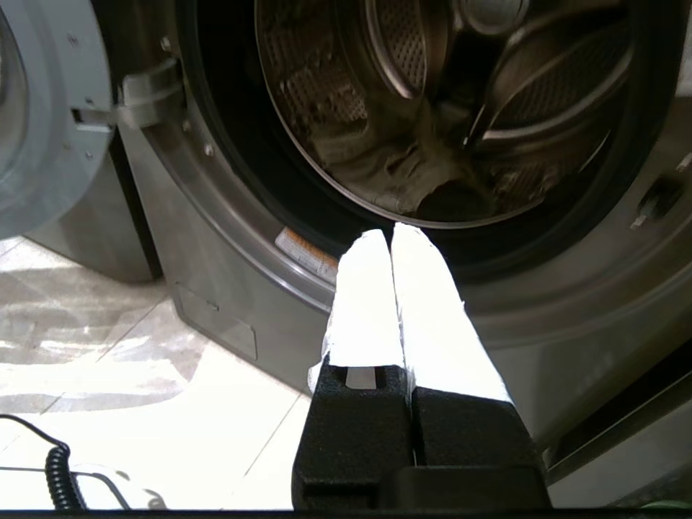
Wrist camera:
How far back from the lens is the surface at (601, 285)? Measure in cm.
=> 43
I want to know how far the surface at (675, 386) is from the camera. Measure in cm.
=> 46
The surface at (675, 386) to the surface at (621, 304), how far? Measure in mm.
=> 136
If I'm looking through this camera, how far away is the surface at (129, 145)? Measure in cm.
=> 57
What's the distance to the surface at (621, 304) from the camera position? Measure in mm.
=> 410
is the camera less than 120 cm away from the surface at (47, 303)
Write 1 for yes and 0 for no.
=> 1
